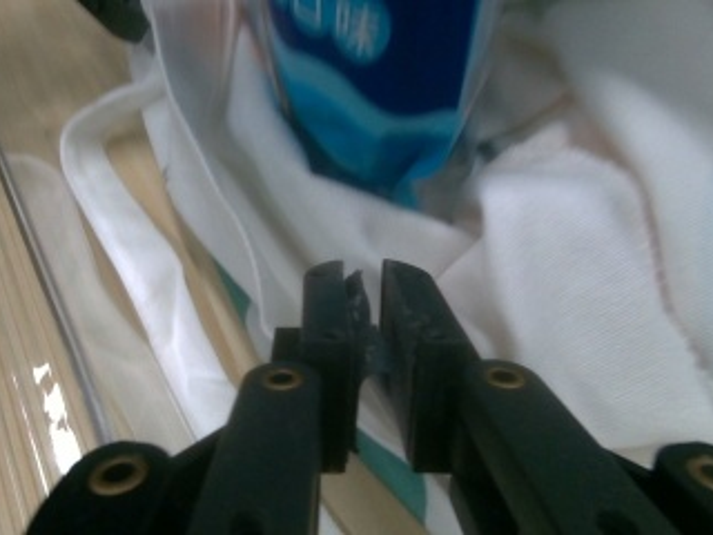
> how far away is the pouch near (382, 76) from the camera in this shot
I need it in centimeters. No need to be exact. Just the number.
9
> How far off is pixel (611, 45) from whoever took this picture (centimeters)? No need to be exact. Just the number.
15
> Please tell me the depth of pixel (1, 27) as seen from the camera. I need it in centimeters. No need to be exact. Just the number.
32
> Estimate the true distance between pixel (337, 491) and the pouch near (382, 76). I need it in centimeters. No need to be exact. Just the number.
12
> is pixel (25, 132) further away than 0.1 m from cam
yes
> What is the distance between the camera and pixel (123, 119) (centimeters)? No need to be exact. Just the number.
23
